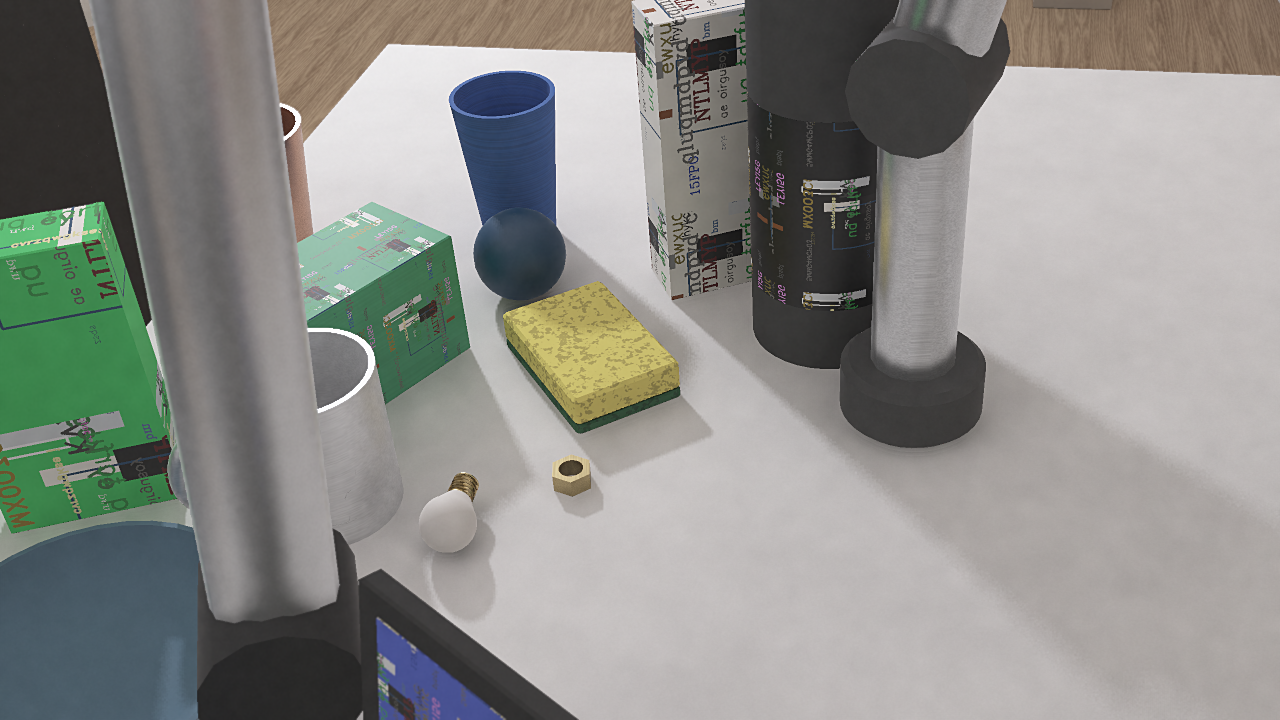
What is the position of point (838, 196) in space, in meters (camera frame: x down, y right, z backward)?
(-0.085, 0.103, -0.744)

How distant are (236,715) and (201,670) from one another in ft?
0.065

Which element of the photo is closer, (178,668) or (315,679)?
(315,679)

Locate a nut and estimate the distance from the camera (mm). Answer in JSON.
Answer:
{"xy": [568, 481], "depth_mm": 734}

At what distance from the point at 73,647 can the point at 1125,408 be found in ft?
1.787

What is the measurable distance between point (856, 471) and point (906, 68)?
0.216 metres

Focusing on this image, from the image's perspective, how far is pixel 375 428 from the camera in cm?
70.4

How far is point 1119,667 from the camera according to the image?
62.6 cm

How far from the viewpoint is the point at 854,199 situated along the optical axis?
2.448ft

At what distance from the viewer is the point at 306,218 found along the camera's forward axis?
0.907 metres

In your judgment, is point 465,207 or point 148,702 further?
point 465,207

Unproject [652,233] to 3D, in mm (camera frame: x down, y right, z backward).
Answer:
(-78, 8, -882)

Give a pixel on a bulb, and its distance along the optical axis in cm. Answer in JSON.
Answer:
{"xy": [451, 516], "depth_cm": 69.6}

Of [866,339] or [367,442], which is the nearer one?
[367,442]

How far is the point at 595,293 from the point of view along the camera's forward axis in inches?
33.30

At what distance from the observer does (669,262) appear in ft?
2.822

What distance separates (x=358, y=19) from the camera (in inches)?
145.04

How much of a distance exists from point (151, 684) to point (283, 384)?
11.85 inches

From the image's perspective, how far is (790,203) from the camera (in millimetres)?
755
